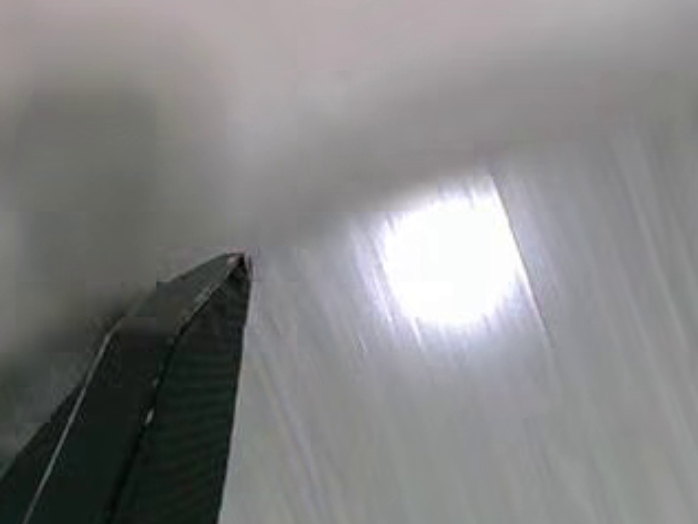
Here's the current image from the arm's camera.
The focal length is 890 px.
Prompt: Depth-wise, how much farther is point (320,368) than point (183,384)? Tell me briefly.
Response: Point (320,368) sits deeper in the scene than point (183,384), by 22.5 inches.

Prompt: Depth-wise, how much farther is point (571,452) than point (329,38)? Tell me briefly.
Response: Point (571,452) sits deeper in the scene than point (329,38), by 17.4 inches.

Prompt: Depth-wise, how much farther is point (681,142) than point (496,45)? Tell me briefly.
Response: Point (681,142) sits deeper in the scene than point (496,45), by 16.4 inches.

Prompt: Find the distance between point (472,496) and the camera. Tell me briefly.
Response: From the lens, point (472,496) is about 26.5 inches away.

